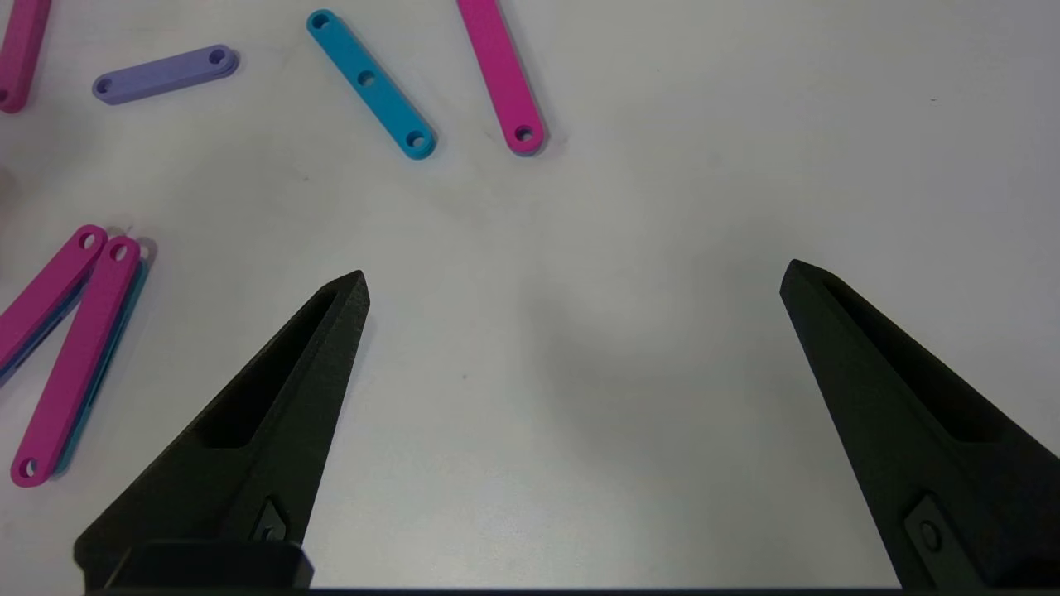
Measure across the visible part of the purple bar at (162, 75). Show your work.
Real size ~ 9.0 cm
Edge pixels: (94, 94), (239, 56)
Size in the image = sqrt((239 - 94)**2 + (94 - 56)**2) = 150 px
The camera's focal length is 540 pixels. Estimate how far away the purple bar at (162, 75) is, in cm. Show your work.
Distance from the camera = focal length * real size / size in the image = 540 * 9.0 / 150 = 32.4 cm
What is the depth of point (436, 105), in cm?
29.4
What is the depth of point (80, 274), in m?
0.282
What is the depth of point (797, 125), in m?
0.267
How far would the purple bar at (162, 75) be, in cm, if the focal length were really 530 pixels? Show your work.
Distance from the camera = focal length * real size / size in the image = 530 * 9.0 / 150 = 31.8 cm
